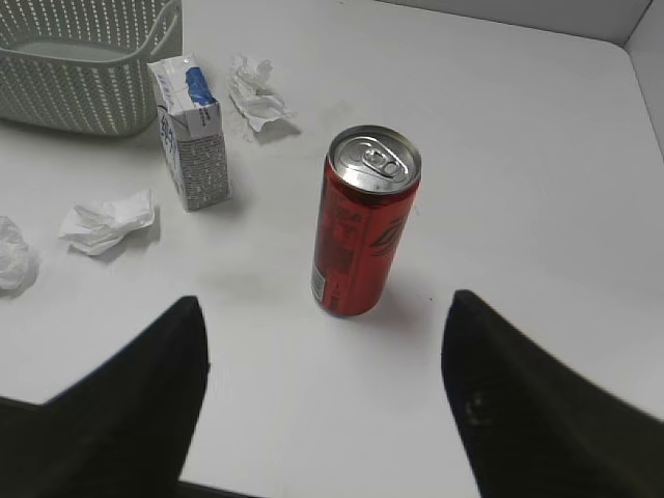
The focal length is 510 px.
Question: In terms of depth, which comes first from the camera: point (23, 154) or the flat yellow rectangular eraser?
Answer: I can't spot any flat yellow rectangular eraser.

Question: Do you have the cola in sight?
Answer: Yes

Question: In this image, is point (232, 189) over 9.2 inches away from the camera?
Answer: Yes

